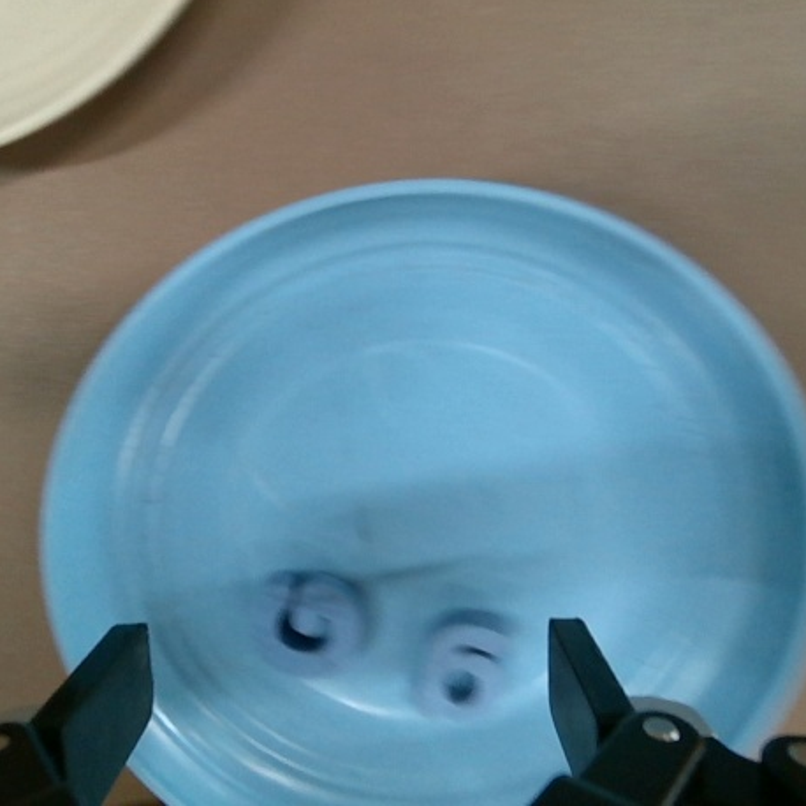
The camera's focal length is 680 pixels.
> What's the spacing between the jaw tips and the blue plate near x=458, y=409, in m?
The fingertips are 0.064 m from the blue plate near x=458, y=409.
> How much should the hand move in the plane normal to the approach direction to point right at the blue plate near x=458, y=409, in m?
In the end effector's frame, pointing the fingers straight at the blue plate near x=458, y=409 calls for a shift of 0.028 m to the right and 0.051 m up.
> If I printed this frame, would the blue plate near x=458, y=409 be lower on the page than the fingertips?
No.
